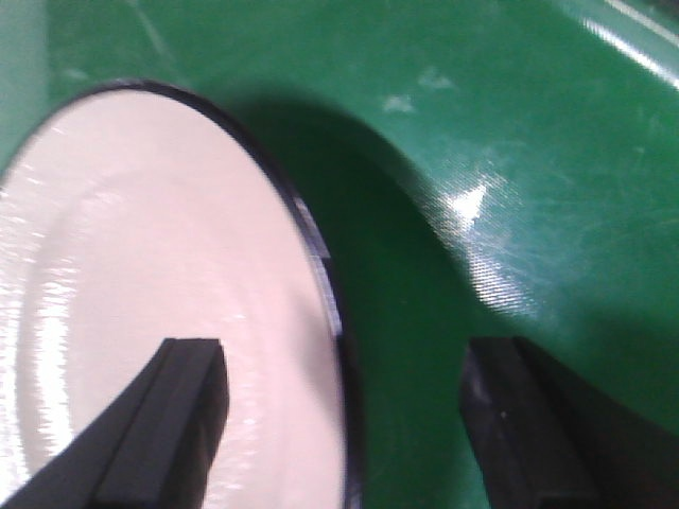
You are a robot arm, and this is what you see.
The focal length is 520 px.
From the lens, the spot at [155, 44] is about 0.243 meters away.
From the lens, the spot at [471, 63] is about 0.165 meters away.
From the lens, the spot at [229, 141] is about 0.154 meters away.
